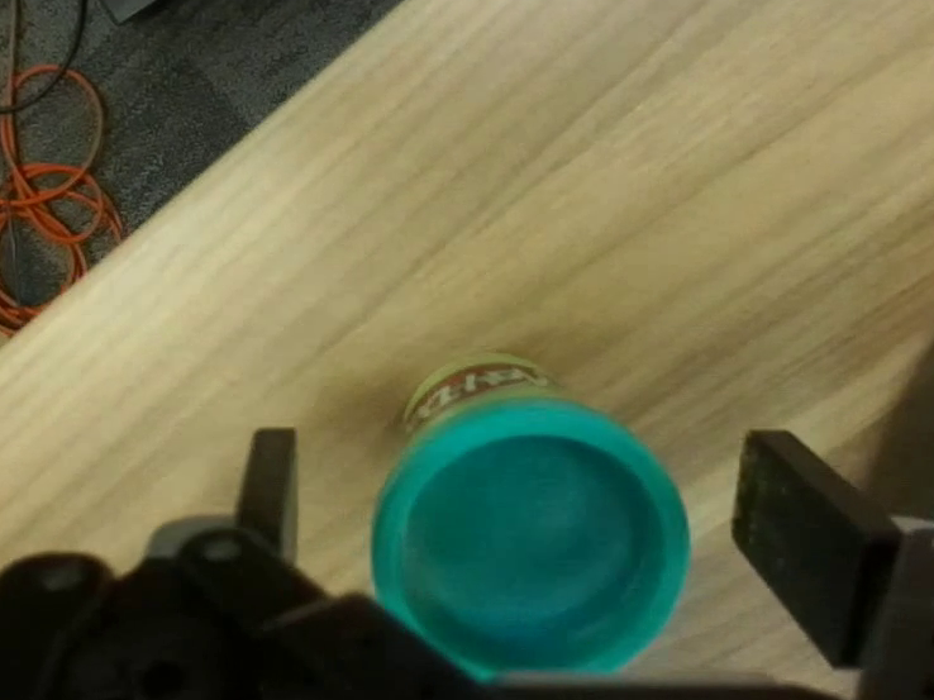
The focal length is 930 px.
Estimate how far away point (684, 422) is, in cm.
20.0
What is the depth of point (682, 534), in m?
0.148
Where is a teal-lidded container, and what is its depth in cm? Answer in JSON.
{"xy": [532, 542], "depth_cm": 15.5}
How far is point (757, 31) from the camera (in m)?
0.179
